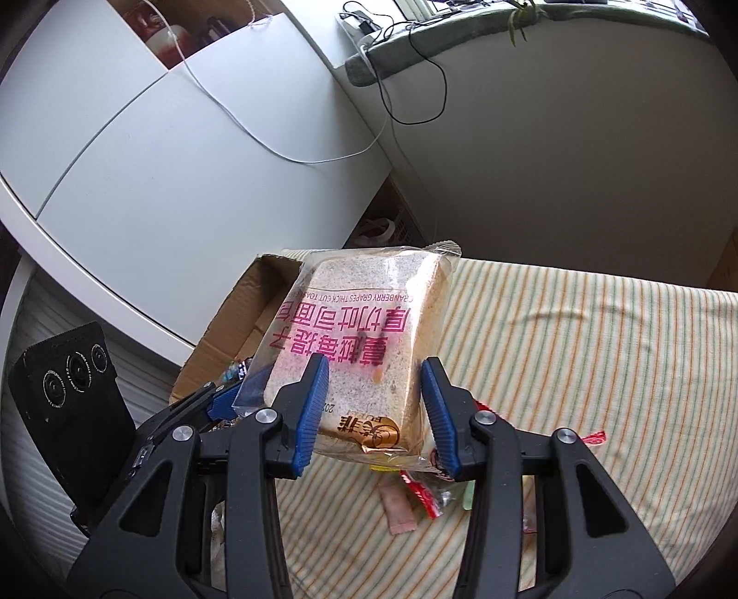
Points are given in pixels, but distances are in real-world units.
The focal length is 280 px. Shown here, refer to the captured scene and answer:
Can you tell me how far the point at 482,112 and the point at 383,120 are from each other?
0.235 metres

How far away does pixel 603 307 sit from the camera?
173 mm

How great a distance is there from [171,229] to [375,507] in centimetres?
44.2

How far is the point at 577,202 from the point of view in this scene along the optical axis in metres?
0.482

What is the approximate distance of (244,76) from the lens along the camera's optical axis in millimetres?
371

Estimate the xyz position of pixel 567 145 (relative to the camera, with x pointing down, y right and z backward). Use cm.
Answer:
(-28.1, 37.7, -39.5)

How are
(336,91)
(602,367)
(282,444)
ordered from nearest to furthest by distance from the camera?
(282,444), (602,367), (336,91)

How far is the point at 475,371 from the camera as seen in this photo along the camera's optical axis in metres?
0.209

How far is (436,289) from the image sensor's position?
146 mm

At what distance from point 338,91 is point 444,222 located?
0.460 m

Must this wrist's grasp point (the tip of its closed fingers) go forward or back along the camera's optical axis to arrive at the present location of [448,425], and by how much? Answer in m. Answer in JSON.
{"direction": "back", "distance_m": 0.051}

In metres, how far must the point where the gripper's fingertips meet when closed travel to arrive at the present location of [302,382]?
0.039

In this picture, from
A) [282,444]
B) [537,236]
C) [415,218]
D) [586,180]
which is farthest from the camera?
[415,218]

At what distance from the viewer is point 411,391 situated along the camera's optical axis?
11.5 centimetres

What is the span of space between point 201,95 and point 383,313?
48.2 centimetres

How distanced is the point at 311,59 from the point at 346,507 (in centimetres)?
75.7

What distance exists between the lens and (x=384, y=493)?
0.599 ft

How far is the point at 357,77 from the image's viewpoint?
0.490 metres

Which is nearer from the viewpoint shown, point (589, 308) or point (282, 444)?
point (282, 444)

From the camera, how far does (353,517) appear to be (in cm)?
17.9

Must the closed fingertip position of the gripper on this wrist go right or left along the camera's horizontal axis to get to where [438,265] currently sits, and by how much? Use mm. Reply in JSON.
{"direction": "right", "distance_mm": 35}

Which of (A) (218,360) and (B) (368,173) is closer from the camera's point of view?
(A) (218,360)

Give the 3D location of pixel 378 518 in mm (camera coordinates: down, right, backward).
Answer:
(179, 7, -171)

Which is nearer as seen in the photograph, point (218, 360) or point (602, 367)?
point (602, 367)

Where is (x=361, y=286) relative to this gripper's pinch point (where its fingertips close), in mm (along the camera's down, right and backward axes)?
(-39, -6, -22)

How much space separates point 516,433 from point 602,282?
0.197 meters

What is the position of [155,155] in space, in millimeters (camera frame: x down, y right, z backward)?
(-205, -325, -300)
